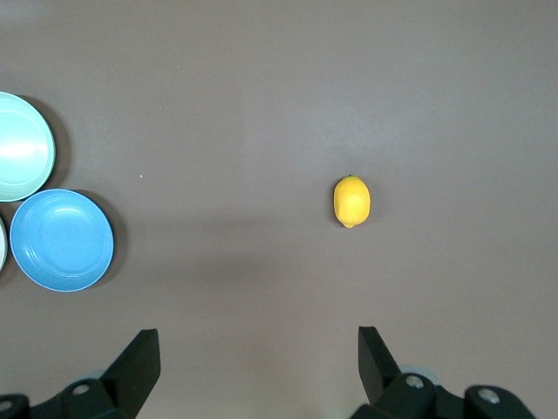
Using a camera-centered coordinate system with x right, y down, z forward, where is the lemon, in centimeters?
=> (11.8, -2.5, 56.7)
